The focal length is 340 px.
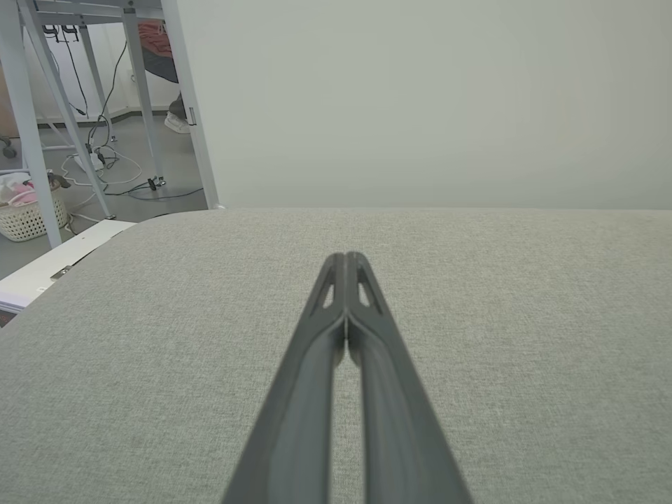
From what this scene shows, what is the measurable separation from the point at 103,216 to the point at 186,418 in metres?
1.396

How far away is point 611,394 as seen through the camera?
0.224 meters

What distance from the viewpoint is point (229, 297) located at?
0.319m

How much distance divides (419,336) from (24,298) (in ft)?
2.566

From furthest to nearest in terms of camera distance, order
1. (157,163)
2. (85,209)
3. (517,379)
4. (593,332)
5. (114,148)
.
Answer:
1. (114,148)
2. (157,163)
3. (85,209)
4. (593,332)
5. (517,379)

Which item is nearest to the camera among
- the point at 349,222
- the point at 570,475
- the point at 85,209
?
the point at 570,475

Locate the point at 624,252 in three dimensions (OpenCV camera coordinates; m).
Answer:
(0.307, 0.000, 0.357)

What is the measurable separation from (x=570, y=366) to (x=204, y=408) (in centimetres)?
25.8

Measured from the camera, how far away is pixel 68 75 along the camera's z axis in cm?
198.8

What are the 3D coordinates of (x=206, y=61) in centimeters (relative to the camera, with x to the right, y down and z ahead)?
(-24.0, -35.6, 61.3)

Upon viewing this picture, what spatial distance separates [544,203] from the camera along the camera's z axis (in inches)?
27.24

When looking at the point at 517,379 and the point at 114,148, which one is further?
the point at 114,148

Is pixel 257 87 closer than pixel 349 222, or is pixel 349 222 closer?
pixel 349 222

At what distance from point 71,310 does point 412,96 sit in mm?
596

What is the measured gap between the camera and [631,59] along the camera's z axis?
0.537 metres

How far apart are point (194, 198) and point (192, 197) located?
13 millimetres

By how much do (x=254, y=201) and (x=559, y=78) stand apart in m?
0.632

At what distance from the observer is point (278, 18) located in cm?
56.2

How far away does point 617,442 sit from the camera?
0.201 metres

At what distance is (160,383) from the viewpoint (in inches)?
9.70

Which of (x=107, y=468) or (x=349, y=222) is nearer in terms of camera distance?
(x=107, y=468)

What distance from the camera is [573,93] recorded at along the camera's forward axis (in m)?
0.577

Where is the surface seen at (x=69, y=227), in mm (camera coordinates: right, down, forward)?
(-1019, -95, 1264)
